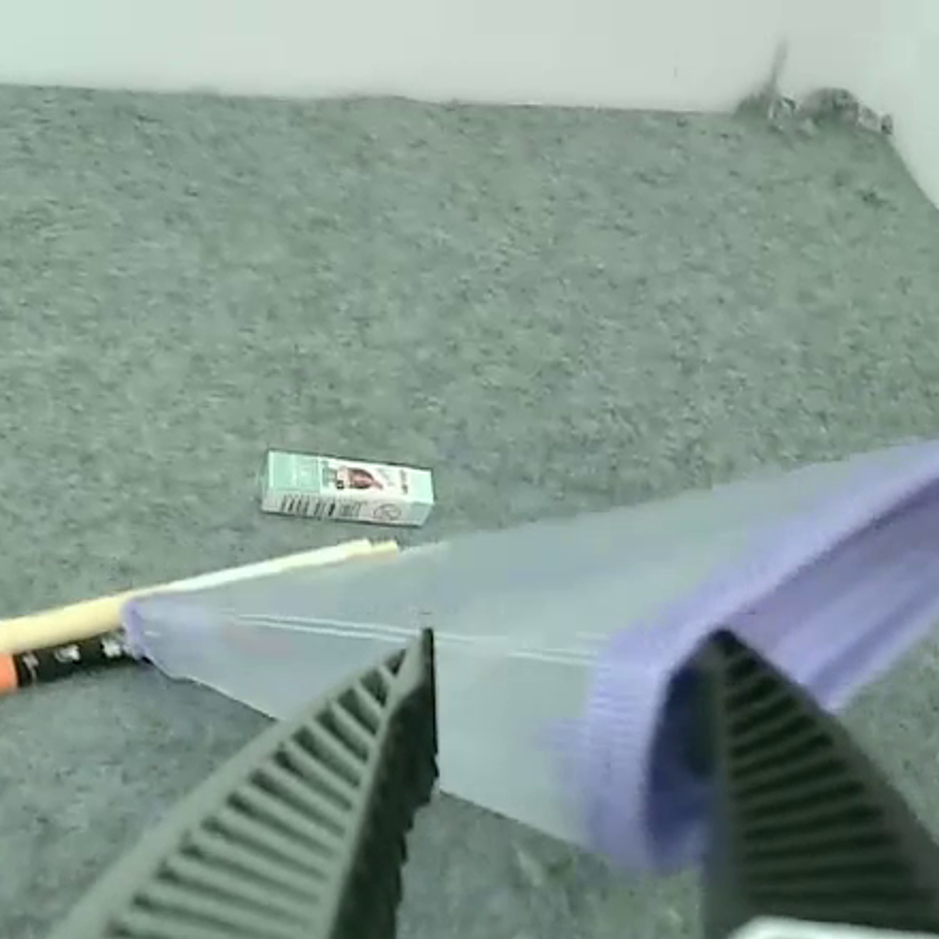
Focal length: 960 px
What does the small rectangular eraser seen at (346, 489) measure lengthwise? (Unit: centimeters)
6.0 centimeters.

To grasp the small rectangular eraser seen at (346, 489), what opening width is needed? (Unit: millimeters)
21 millimeters.

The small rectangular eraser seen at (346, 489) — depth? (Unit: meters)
0.338 meters.

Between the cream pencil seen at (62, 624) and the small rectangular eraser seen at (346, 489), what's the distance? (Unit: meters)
0.100 meters.

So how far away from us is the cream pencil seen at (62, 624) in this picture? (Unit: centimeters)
28.4 centimeters.

